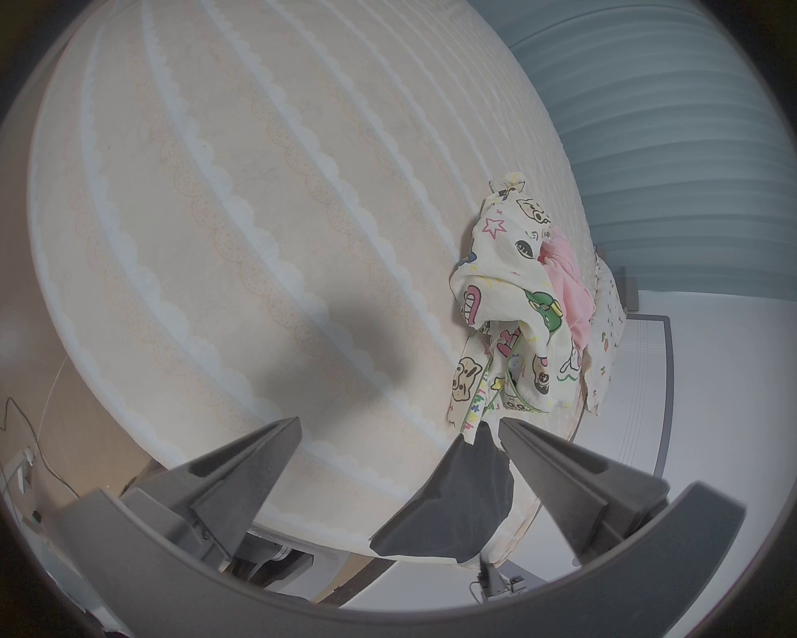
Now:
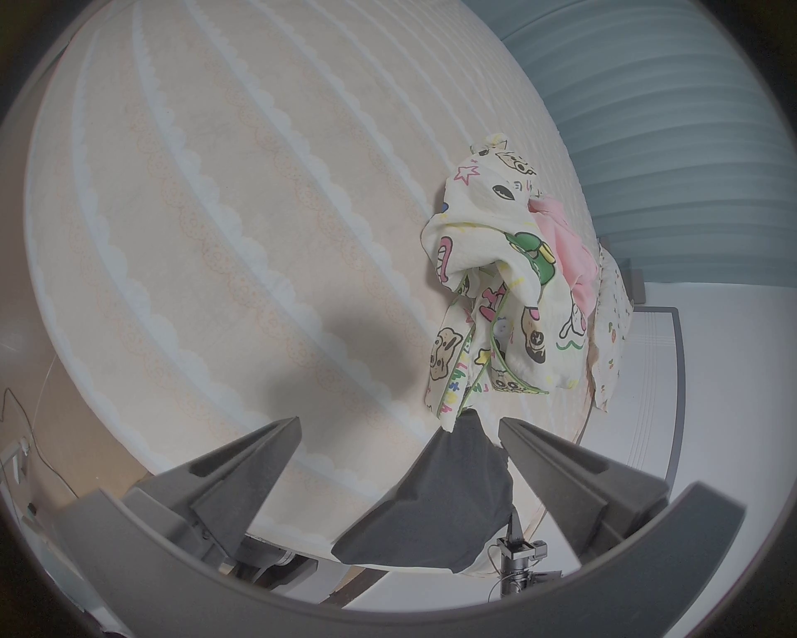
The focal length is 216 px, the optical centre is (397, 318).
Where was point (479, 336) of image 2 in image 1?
[495, 367]
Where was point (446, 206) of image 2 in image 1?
[474, 256]
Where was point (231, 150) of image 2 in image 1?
[284, 201]
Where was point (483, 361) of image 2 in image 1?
[498, 387]
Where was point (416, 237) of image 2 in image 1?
[445, 280]
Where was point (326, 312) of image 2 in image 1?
[377, 354]
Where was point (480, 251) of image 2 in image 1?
[506, 309]
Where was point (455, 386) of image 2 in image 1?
[476, 408]
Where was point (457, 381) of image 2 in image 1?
[478, 403]
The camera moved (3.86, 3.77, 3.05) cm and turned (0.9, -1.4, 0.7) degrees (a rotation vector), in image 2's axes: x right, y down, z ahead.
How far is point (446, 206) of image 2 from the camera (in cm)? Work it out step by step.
Match in image 1: (474, 256)
Lens distortion: too large to triangulate
Estimated depth ≈ 17.1 cm
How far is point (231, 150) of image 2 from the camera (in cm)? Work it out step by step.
Match in image 1: (284, 201)
Lens distortion: too large to triangulate
Estimated depth ≈ 10.3 cm
